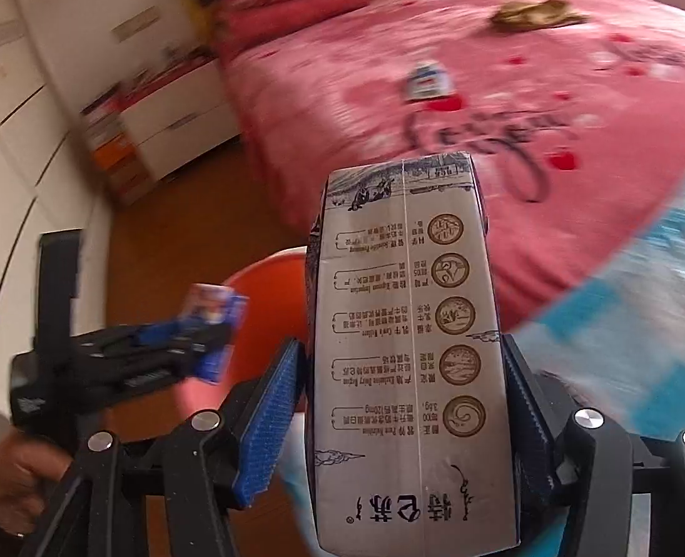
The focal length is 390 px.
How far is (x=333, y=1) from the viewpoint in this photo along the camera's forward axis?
129.7 cm

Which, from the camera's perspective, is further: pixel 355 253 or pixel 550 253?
pixel 550 253

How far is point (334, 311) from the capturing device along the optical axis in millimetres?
115

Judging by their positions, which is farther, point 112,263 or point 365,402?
point 112,263

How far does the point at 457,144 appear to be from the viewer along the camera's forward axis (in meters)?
0.52

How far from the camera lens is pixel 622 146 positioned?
0.42 m

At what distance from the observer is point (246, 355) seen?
1.491 ft

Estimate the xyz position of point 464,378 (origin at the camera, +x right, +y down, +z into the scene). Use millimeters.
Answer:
(31, 26, 95)

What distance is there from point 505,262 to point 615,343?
18.2 centimetres

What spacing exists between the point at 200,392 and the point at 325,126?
1.713 feet

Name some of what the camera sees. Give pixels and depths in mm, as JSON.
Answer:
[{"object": "grey-and-white milk carton", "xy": [410, 365], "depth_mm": 100}]

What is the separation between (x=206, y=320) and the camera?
0.924ft

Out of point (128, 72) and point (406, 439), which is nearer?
point (406, 439)

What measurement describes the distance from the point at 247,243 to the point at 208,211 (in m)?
0.34

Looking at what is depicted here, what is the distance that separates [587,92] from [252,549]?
1.18m

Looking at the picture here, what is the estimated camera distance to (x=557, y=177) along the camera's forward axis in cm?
41.9

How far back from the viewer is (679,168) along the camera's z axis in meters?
0.36

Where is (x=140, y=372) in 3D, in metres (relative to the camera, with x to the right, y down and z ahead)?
(-0.119, 0.056, 0.198)
